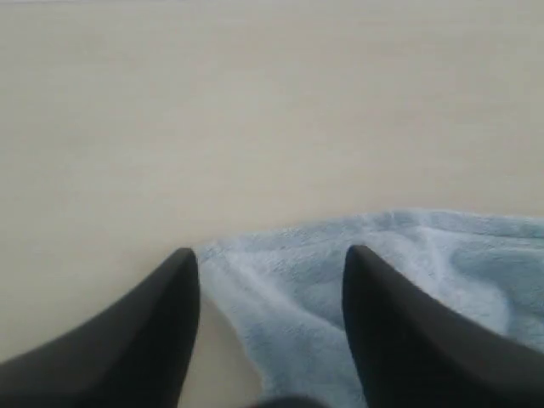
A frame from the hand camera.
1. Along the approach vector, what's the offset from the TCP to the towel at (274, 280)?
14 cm
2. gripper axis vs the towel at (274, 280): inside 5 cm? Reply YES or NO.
NO
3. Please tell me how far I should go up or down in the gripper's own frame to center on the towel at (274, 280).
9 cm down
